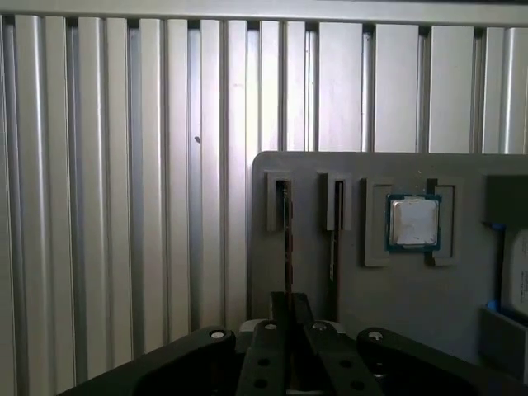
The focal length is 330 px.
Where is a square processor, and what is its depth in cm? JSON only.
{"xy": [413, 214], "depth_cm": 20.7}
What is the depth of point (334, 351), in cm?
9.2
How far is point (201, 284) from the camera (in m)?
0.225
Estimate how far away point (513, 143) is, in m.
0.227
